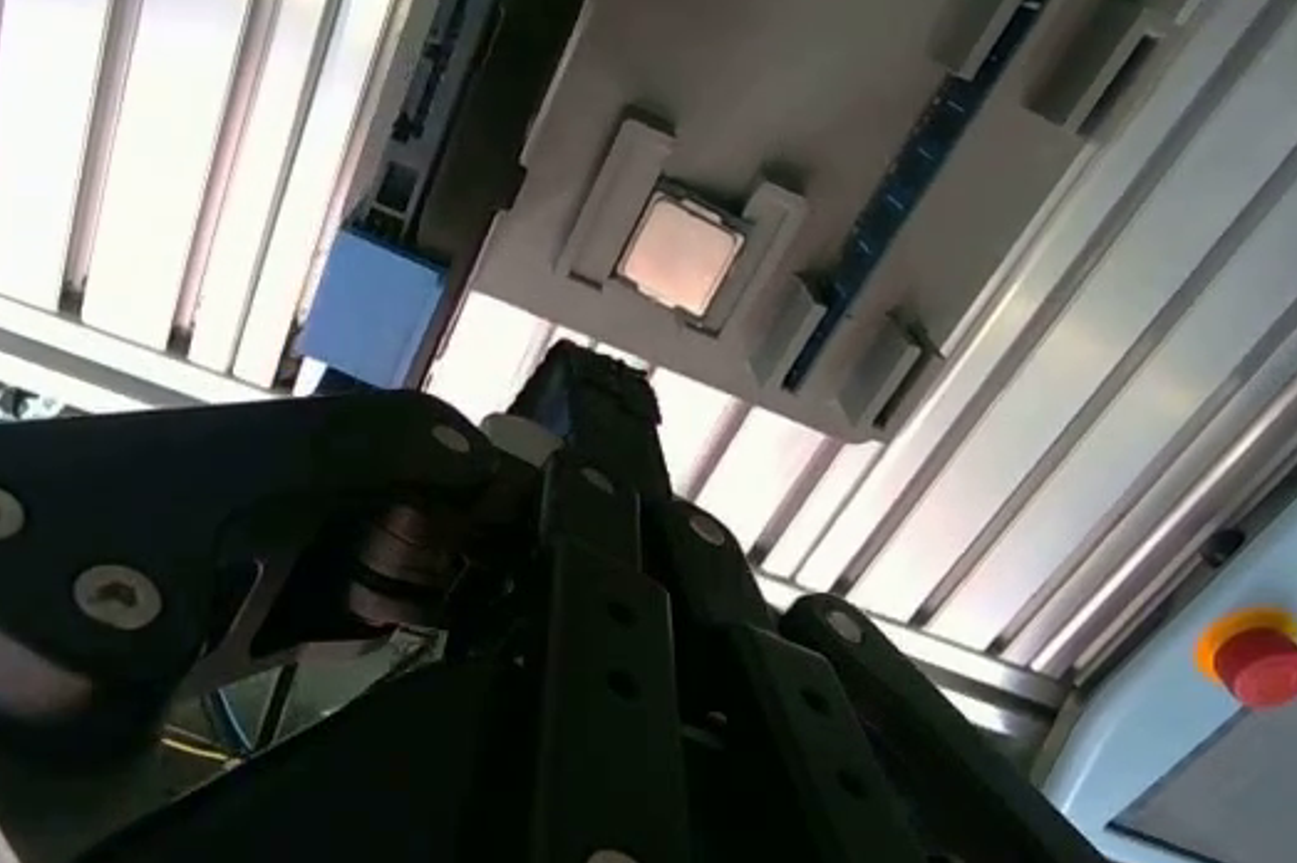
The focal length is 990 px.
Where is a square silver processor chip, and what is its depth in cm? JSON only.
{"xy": [680, 251], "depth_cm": 31.8}
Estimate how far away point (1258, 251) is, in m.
0.33
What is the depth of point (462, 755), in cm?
7.9
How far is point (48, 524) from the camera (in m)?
0.08
